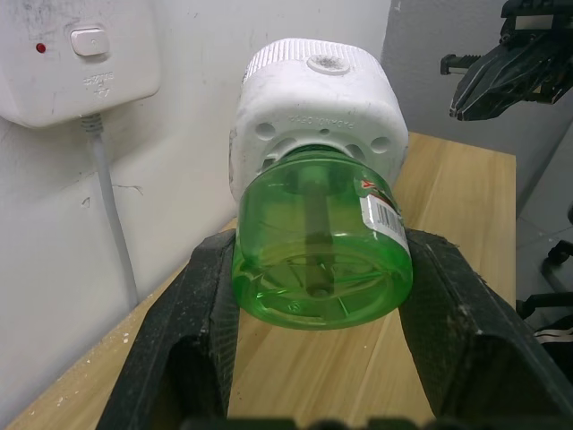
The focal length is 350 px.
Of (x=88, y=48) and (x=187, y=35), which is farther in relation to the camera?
(x=187, y=35)

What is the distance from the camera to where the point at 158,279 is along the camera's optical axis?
333mm

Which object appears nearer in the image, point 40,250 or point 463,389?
point 463,389

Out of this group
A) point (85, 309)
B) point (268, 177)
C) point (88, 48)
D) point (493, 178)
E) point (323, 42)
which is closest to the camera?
point (268, 177)

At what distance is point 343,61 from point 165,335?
0.083 m

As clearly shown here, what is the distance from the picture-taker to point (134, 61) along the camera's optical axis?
20.5cm

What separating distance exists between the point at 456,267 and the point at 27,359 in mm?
283

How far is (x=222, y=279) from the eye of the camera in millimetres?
74

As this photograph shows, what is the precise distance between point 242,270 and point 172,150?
9.82 inches

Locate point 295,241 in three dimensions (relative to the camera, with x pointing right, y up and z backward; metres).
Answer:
(0.002, -0.005, -0.068)

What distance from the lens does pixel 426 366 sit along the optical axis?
72mm

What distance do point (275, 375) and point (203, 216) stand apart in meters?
0.179

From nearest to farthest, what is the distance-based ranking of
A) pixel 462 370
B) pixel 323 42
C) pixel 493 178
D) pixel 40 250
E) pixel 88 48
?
1. pixel 462 370
2. pixel 323 42
3. pixel 88 48
4. pixel 40 250
5. pixel 493 178

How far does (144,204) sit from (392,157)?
0.785 ft

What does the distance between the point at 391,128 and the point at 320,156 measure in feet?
0.078

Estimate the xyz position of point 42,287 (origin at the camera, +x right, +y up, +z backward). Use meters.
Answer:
(-0.160, -0.048, -0.232)

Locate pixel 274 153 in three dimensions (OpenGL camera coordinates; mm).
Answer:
(-3, 16, -94)

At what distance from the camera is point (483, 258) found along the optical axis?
1.192 feet

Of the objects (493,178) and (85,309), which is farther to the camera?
(493,178)

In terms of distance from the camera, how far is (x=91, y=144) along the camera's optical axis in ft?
0.731

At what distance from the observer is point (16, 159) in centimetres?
19.1

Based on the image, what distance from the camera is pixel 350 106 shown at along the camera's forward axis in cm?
8.8

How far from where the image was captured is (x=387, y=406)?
242mm
